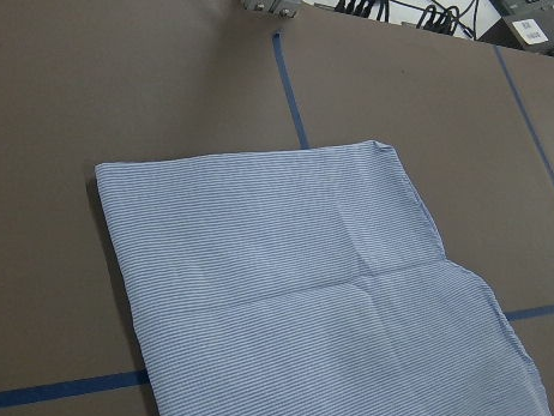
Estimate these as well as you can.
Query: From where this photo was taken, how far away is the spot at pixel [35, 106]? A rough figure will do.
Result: The depth is 45 cm.
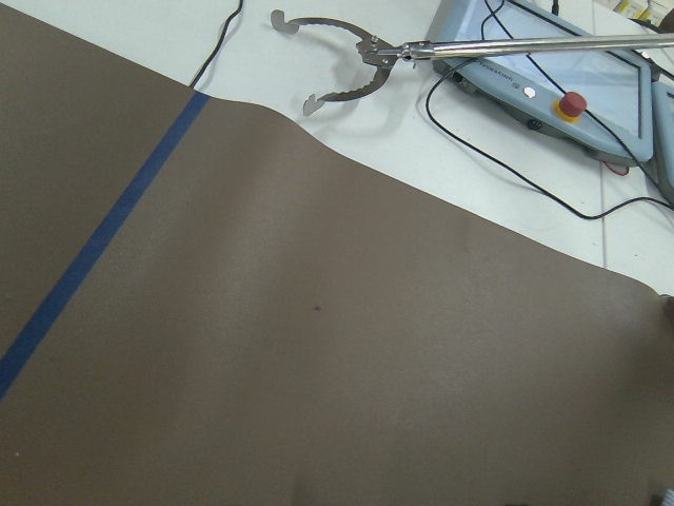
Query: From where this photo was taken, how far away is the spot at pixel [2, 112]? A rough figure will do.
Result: The depth is 28 cm.
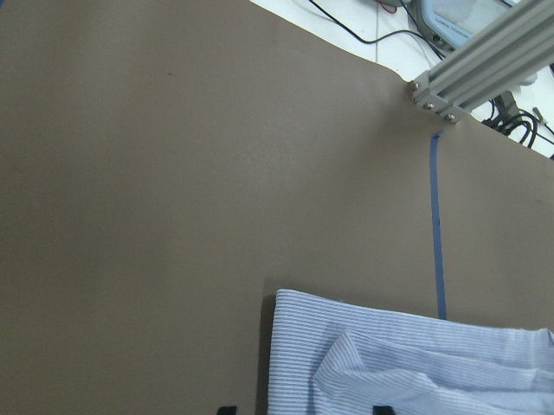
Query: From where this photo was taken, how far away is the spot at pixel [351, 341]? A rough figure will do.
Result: The depth is 30 cm.
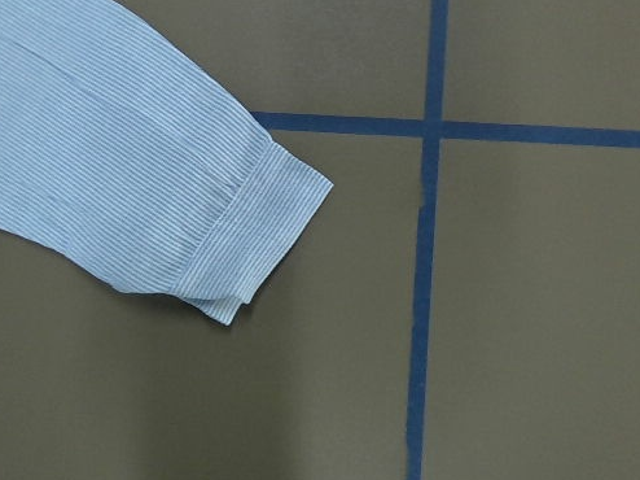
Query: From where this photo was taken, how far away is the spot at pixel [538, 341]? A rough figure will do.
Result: The depth is 34 cm.
